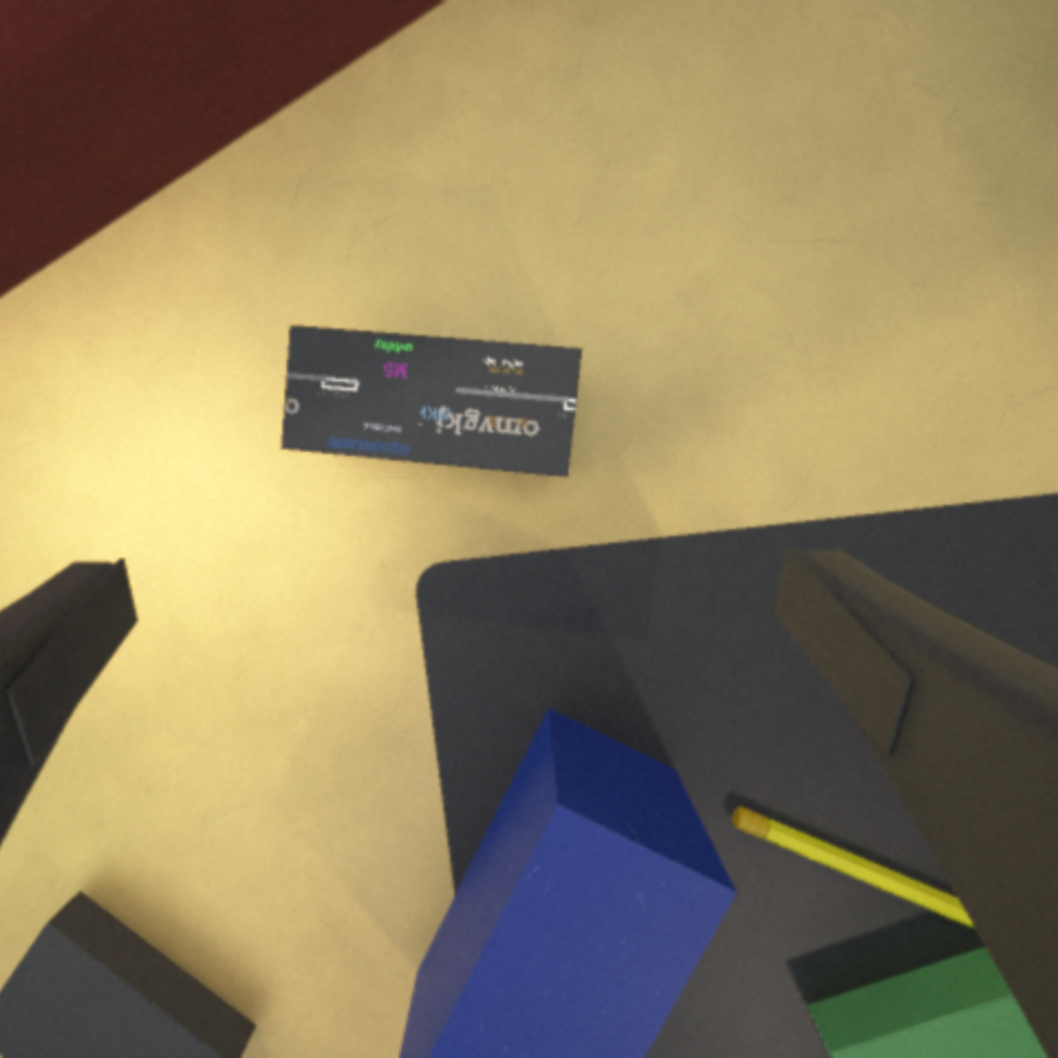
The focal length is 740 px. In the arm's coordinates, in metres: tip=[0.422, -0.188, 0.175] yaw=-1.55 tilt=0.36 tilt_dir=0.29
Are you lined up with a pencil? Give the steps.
Pencil: at (849, 865)
Spot straight below the gripper: (499, 506)
Offset right in the image ≈ 0.127 m
Offset up in the image ≈ -0.132 m
Image right, in the arm's axes = (cos(yaw), sin(yaw)) = (cos(-1.55), sin(-1.55)) = (0.021, -1.000)
Image up, in the arm's axes = (-sin(yaw), cos(yaw)) = (1.000, 0.021)
Move = offset right × image right + offset up × image up = 0.127 × (0.021, -1.000) + (-0.132) × (1.000, 0.021) = (-0.129, -0.130) m
Target = tip + move = (0.422, -0.188) + (-0.129, -0.130) = (0.293, -0.318) m
Distance to move = √((-0.129)² + (-0.130)²) = 0.183 m
Lined up (within 0.02 m)? 0.183 ≥ 0.02, so no
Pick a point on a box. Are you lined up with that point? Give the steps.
Box: at (430, 400)
Spot straight below the gripper: (499, 506)
Offset right in the image ≈ -0.019 m
Offset up in the image ≈ 0.036 m
Image right, in the arm's axes = (cos(yaw), sin(yaw)) = (cos(-1.55), sin(-1.55)) = (0.021, -1.000)
Image up, in the arm's axes = (-sin(yaw), cos(yaw)) = (1.000, 0.021)
Move = offset right × image right + offset up × image up = -0.019 × (0.021, -1.000) + 0.036 × (1.000, 0.021) = (0.036, 0.020) m
Target = tip + move = (0.422, -0.188) + (0.036, 0.020) = (0.458, -0.168) m
Distance to move = √(0.036² + 0.020²) = 0.041 m
Lined up (within 0.02 m)? 0.041 ≥ 0.02, so no
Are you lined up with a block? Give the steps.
Block: at (571, 911)
Spot straight below the gripper: (499, 506)
Offset right in the image ≈ 0.023 m
Offset up in the image ≈ -0.108 m
Image right, in the arm's axes = (cos(yaw), sin(yaw)) = (cos(-1.55), sin(-1.55)) = (0.021, -1.000)
Image up, in the arm's axes = (-sin(yaw), cos(yaw)) = (1.000, 0.021)
Move = offset right × image right + offset up × image up = 0.023 × (0.021, -1.000) + (-0.108) × (1.000, 0.021) = (-0.108, -0.025) m
Target = tip + move = (0.422, -0.188) + (-0.108, -0.025) = (0.314, -0.213) m
Distance to move = √((-0.108)² + (-0.025)²) = 0.111 m
Lined up (within 0.02 m)? 0.111 ≥ 0.02, so no
